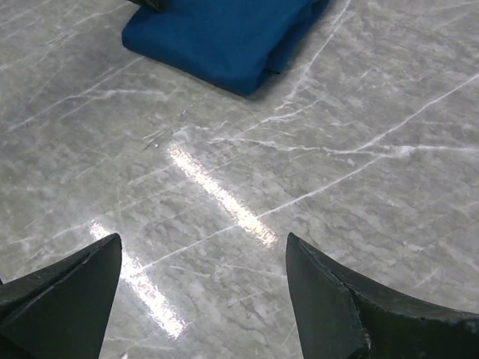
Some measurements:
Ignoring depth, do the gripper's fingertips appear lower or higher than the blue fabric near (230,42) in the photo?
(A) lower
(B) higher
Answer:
A
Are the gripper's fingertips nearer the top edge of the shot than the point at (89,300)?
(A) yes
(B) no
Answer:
A
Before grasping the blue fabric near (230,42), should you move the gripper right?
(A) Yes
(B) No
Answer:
A
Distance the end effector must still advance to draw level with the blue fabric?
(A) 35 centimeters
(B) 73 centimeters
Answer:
A
